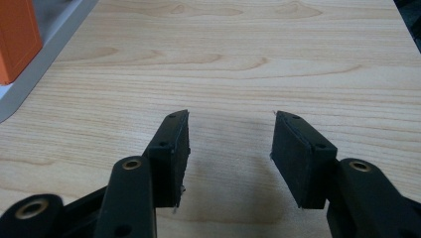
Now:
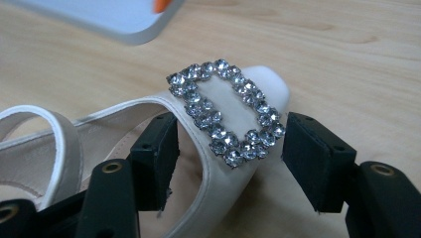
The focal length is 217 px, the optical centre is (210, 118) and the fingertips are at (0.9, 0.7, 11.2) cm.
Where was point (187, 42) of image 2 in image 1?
[55, 110]
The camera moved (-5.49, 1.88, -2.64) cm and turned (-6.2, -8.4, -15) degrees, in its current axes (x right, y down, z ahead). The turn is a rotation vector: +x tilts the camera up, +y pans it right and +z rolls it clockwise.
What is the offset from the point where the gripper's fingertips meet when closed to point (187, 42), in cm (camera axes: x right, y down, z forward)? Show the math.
Match in image 1: (55, 110)
Lens distortion: small
Without the rotation = (55, 110) rotated by (6.2, 8.4, 15) degrees = (106, 55)
Shift in x = 106 - 187 = -81 px
Pixels from centre = 106 - 210 = -104 px
Depth = (focal length · move right - pixels from centre · move ahead) / shift = (217 · (-5.49) - (-104) · (-2.64)) / (-81) = (-1191.33 - 274.56) / (-81) = -1465.89 / (-81) = 18.1 cm
Right of the camera = (x - centre x) · depth / focal length = (187 - 210) · 18.1 / 217 = -1.9 cm
Down from the camera = (y - centre y) · depth / focal length = (42 - 118) · 18.1 / 217 = -6.3 cm
Offset = (right, down, depth) - fingertips = (-1.9, -6.3, 18.1) - (0.9, 0.7, 11.2) = (-2.8, -7.0, 6.9) cm
If I closed now, would that point be between the fingertips? no
